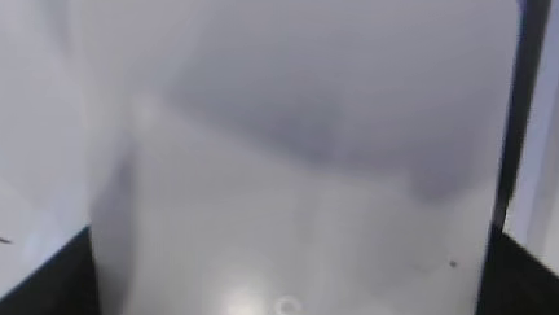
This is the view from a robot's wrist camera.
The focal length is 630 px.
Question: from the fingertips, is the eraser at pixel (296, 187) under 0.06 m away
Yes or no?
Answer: yes

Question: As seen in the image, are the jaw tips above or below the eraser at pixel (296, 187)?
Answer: below

